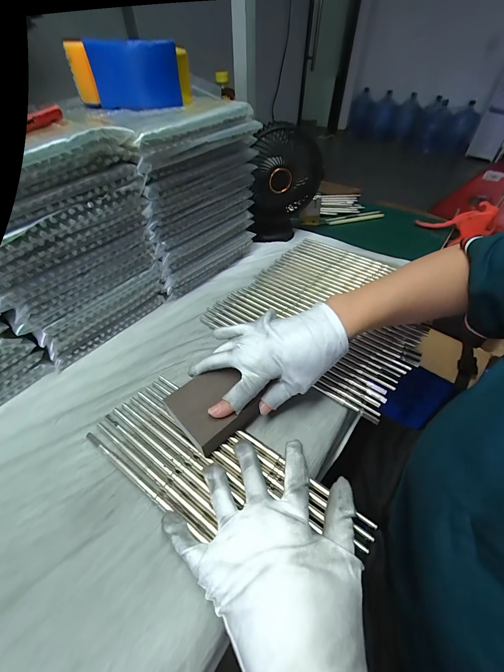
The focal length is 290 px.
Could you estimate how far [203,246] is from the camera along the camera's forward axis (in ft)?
1.47

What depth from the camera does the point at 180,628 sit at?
20.3cm

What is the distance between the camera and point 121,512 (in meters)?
0.26

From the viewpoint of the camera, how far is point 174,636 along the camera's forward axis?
200 millimetres

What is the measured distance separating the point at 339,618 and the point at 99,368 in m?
0.34

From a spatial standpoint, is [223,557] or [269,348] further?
[269,348]

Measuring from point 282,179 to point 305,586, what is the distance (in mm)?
518

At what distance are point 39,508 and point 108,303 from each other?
229 millimetres

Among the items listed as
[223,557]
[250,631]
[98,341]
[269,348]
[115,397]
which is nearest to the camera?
[250,631]

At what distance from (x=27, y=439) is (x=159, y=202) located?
0.30 meters

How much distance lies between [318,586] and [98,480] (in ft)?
0.68

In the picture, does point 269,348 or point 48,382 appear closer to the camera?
point 269,348

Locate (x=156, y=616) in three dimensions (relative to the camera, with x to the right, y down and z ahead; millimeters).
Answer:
(-69, 201, 207)

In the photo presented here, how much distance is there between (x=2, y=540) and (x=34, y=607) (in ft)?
0.21

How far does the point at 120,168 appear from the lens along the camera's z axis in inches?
12.36

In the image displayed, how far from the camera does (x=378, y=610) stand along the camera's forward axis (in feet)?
0.99

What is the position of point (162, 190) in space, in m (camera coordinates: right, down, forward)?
(-0.107, -0.174, 0.347)

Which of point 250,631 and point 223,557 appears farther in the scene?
point 223,557

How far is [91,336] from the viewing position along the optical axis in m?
0.39

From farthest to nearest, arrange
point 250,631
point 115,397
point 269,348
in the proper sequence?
point 115,397 > point 269,348 > point 250,631

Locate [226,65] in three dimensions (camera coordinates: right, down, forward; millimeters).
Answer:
(-58, -611, 654)

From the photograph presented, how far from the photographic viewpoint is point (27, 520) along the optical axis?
25.2 cm

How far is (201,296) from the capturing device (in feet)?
1.51
